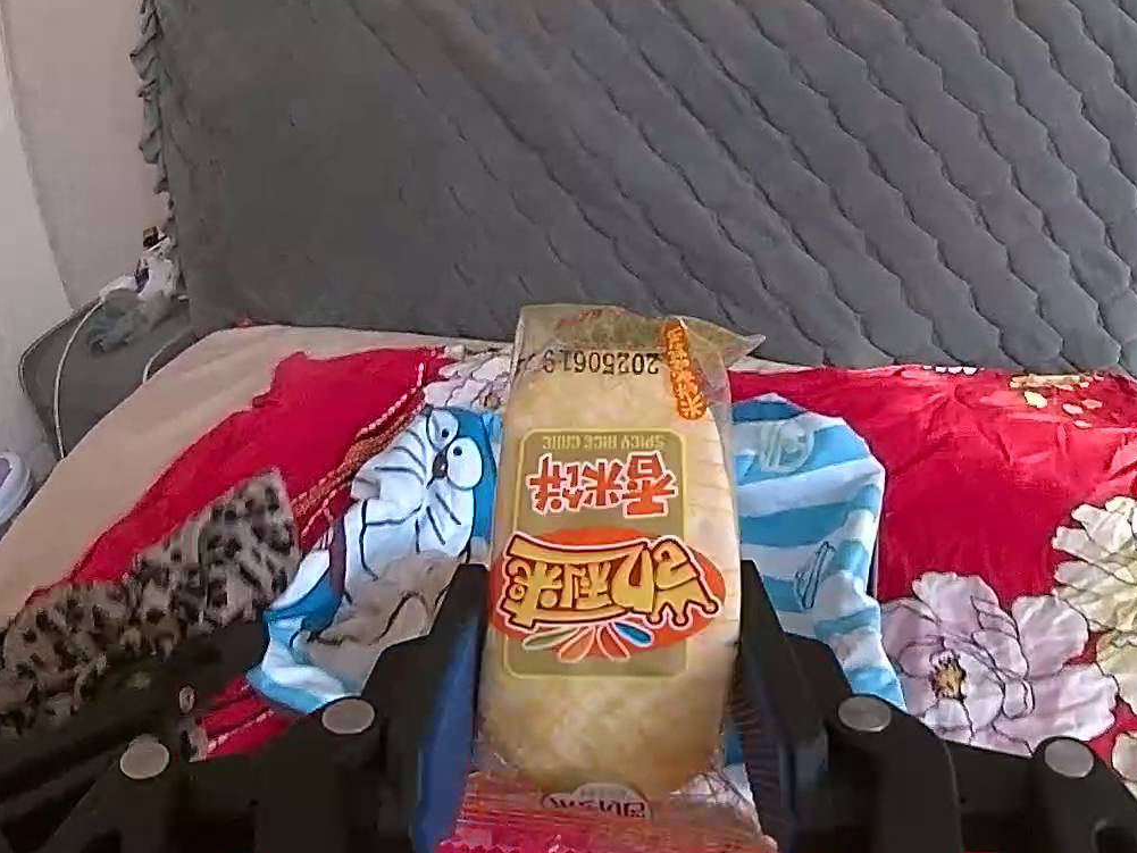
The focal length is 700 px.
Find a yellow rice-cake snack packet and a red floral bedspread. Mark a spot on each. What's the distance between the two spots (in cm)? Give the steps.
Yellow rice-cake snack packet: at (612, 553), depth ≈ 10.3 cm
Red floral bedspread: at (1060, 574), depth ≈ 32.5 cm
Difference across the image ≈ 26.4 cm
Depth difference = 32.5 − 10.3 = 22.2 cm
Straight-line distance = √(difference across the image² + depth difference²) = √(26.4² + 22.2²) = 34.5 cm
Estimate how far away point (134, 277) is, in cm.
104.7
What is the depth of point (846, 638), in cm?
28.1
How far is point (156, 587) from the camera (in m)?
0.141
